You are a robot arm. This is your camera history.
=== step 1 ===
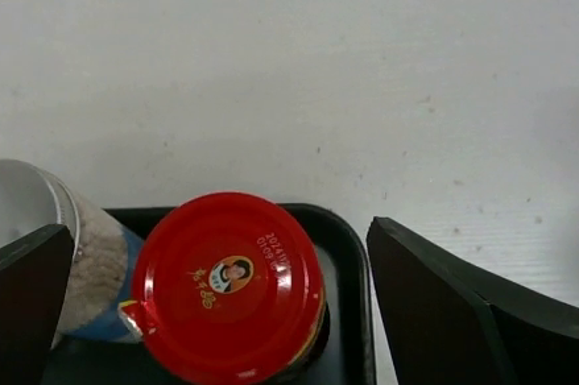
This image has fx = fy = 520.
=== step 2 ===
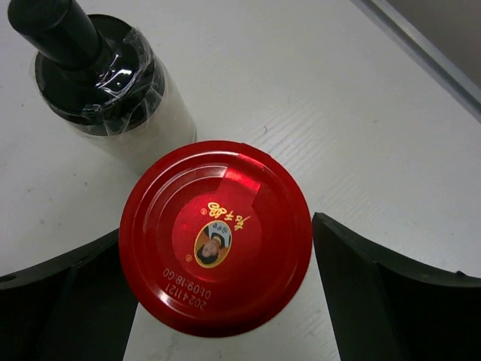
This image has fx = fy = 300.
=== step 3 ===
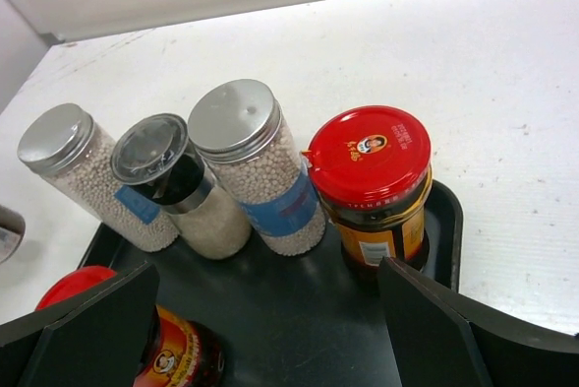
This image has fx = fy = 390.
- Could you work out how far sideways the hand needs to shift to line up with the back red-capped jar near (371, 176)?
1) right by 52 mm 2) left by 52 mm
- 1)
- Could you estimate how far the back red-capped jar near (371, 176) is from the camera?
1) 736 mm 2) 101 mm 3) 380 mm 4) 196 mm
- 4)
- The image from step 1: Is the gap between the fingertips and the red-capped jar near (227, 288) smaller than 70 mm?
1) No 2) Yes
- 2)
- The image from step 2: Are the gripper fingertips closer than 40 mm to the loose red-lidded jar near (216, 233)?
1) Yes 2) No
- 2)
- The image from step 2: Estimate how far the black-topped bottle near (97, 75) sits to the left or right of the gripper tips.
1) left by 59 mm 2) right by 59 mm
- 1)
